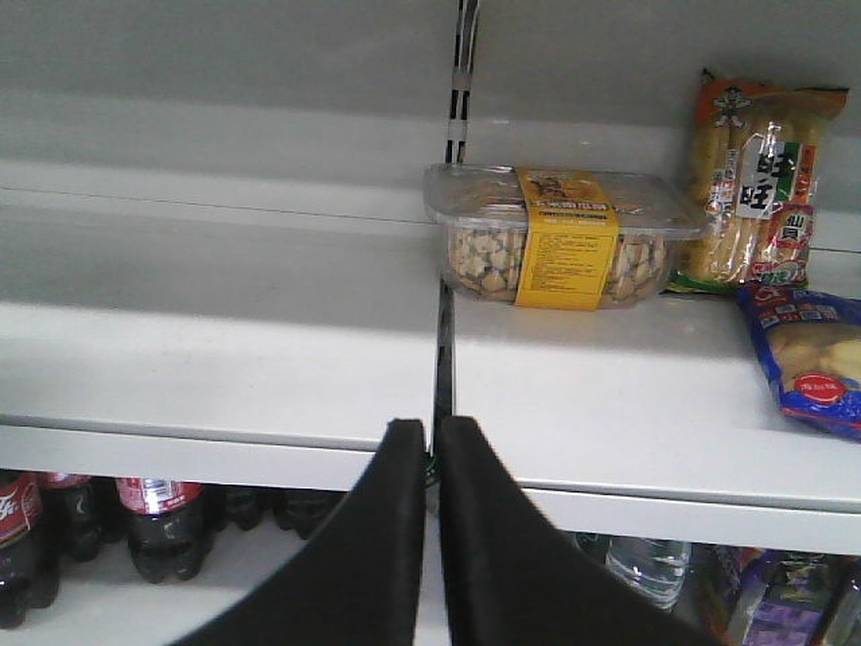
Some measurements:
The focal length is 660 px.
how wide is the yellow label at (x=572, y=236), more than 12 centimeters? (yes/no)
No.
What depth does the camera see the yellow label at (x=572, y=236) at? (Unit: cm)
Approximately 53.3 centimeters.
